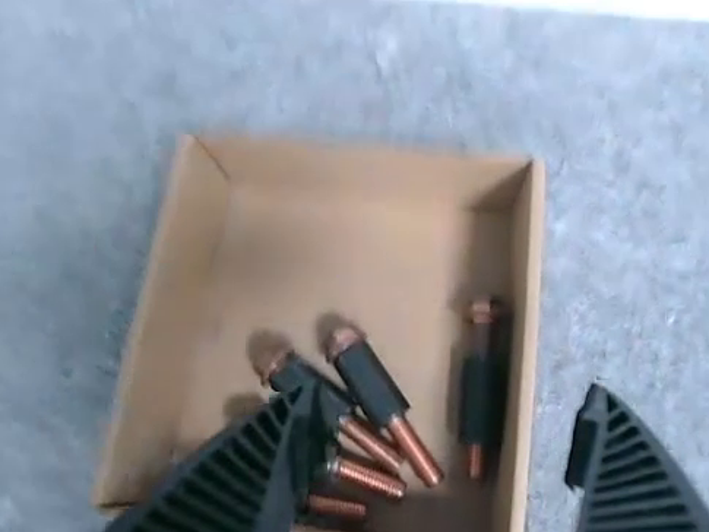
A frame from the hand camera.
- the spot at column 195, row 355–the box at column 335, row 218 distance: 9.1 cm.
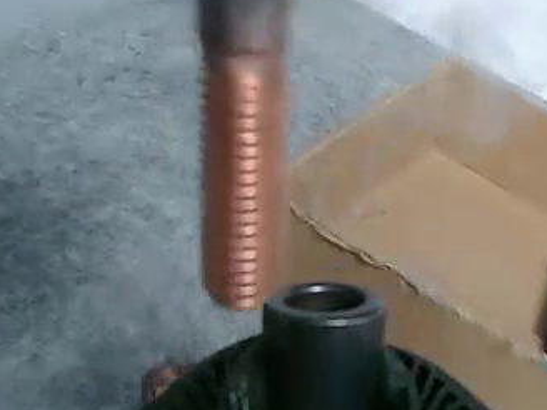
- the spot at column 302, row 374–the spot at column 169, row 17 distance: 36.3 cm.
